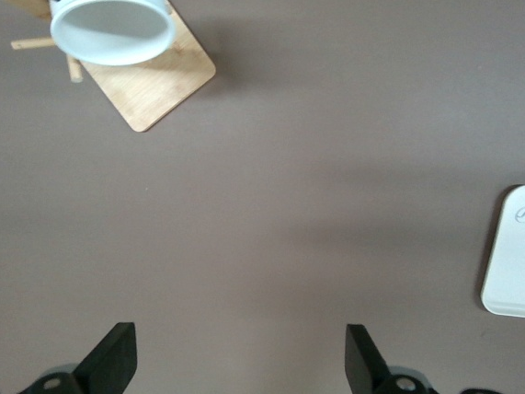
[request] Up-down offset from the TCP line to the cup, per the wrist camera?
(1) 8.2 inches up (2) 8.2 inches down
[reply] (1) 8.2 inches up
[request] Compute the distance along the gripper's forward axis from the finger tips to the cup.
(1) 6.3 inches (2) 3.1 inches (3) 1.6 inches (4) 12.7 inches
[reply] (1) 6.3 inches
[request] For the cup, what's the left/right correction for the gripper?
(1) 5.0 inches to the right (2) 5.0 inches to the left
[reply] (2) 5.0 inches to the left
